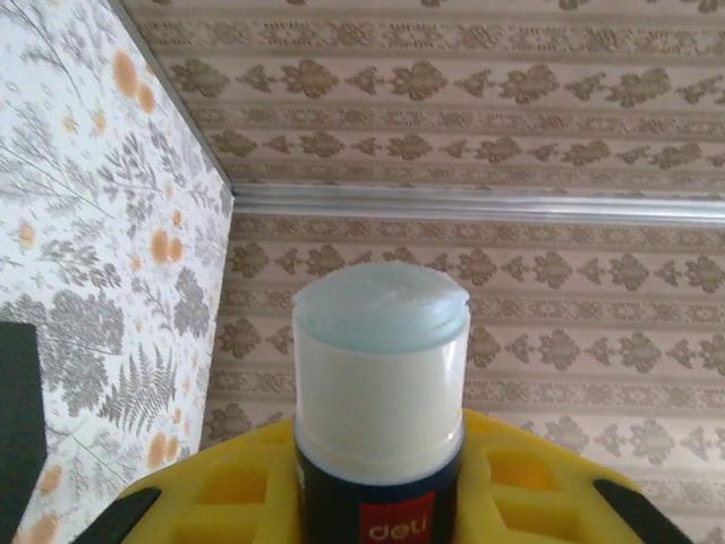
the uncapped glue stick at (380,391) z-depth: 0.05 meters
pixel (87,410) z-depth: 0.38 meters
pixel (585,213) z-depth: 0.80 meters
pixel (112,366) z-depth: 0.42 meters
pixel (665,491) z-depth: 0.68 meters
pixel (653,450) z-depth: 0.70 meters
